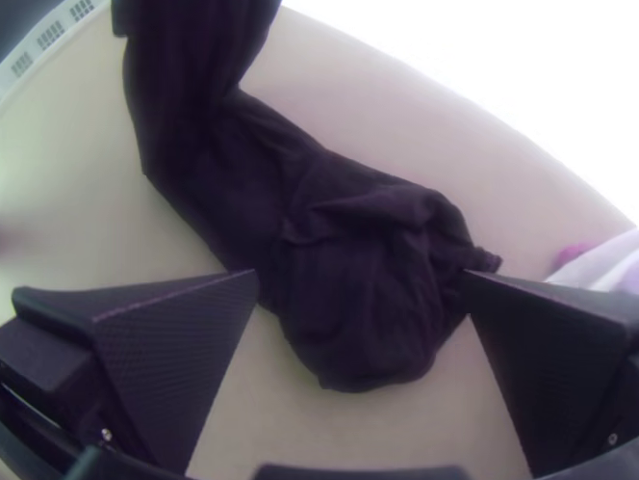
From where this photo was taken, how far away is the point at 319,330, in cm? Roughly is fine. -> Looks like 26 cm.
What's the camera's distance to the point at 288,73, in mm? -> 396 mm from the camera.
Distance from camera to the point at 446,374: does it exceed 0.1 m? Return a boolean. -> True
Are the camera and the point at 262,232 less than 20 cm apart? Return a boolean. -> False
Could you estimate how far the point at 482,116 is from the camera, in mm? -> The depth is 363 mm.
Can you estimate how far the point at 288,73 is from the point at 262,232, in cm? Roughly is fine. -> Estimated: 23 cm.
